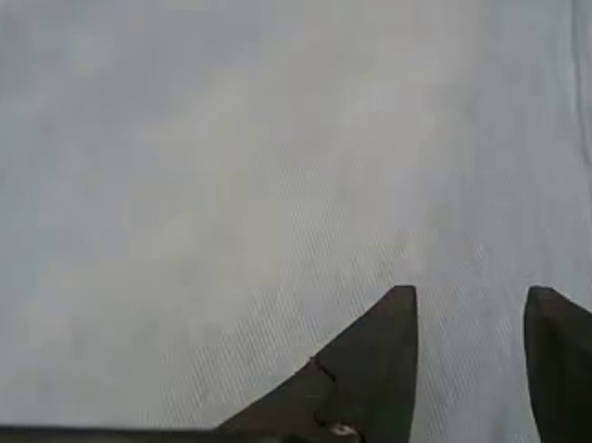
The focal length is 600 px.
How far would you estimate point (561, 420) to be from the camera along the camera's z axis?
7.9 cm

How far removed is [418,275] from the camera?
17.1 cm

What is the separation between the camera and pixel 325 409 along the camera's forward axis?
63 millimetres

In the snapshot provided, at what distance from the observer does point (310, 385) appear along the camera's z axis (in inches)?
2.71

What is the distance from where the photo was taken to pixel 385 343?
78 mm

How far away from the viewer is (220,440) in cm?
3.8

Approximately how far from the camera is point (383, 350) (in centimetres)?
7.6

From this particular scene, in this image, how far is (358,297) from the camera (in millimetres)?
174
